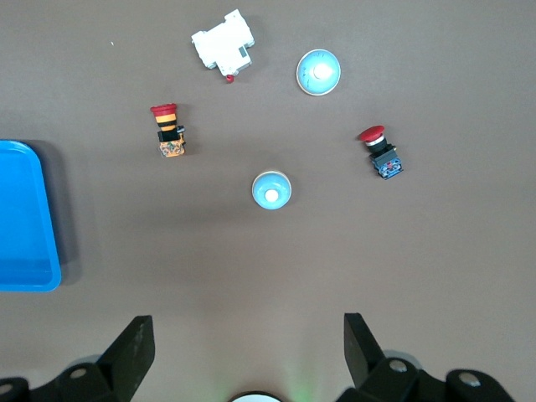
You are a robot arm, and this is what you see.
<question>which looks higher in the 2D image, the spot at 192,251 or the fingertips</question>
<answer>the spot at 192,251</answer>
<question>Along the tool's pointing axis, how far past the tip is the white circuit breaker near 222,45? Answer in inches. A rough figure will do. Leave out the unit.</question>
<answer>12</answer>
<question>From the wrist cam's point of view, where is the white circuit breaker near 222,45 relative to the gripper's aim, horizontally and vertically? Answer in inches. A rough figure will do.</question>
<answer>left by 2 / up by 9</answer>
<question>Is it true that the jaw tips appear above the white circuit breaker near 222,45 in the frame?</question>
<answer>no</answer>
